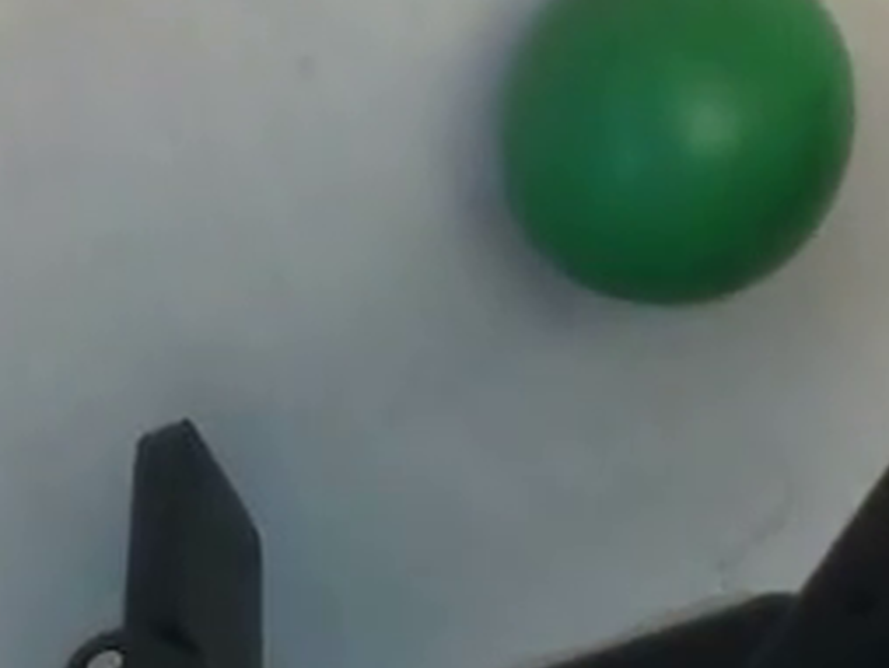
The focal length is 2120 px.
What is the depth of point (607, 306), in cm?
30.9
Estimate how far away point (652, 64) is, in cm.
25.6
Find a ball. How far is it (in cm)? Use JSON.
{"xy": [680, 113], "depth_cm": 25.6}
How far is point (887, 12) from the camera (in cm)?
28.4
